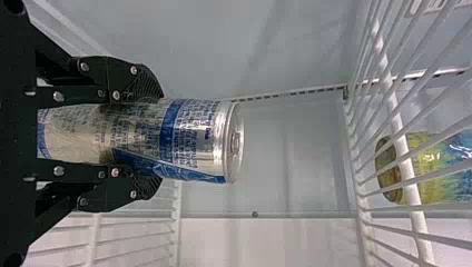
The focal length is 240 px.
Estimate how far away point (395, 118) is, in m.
0.184
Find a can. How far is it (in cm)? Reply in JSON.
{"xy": [176, 137], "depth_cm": 13.5}
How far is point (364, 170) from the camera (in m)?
0.337
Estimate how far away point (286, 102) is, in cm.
41.1
